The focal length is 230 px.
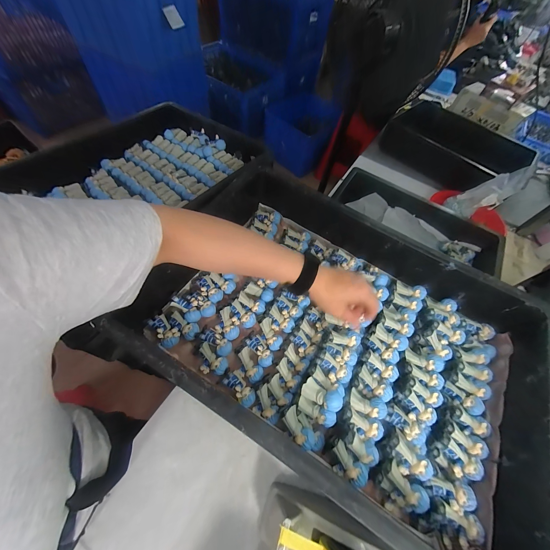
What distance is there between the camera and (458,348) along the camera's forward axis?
15.85 inches

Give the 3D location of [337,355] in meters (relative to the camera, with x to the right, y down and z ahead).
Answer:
(0.101, 0.129, 0.374)

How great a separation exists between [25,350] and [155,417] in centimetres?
33.7

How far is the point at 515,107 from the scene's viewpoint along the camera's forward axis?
3.041 feet

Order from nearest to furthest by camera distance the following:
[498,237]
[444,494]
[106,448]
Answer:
1. [444,494]
2. [106,448]
3. [498,237]

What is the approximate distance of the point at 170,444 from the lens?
41.1cm

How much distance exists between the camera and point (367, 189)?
27.69 inches

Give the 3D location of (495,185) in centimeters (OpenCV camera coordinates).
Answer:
(56.9, -23.2, 60.3)

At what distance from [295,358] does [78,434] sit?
0.342m

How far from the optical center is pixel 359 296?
31.4 cm

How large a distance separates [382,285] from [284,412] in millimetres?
287

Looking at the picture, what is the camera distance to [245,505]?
38.2 centimetres

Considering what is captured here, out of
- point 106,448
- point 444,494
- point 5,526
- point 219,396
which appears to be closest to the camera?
point 5,526

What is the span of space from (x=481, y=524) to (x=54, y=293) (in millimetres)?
527

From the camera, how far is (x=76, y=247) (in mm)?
182

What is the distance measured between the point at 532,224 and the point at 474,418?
2.410 feet

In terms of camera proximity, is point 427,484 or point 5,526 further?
point 427,484

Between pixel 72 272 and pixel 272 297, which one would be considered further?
pixel 272 297

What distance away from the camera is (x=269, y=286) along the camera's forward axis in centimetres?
46.0

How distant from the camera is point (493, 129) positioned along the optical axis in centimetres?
97.2

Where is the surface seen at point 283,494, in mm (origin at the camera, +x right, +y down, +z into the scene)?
(14, 352, 373)

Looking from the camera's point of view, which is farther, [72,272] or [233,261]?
[233,261]

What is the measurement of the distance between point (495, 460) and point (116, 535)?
1.852ft
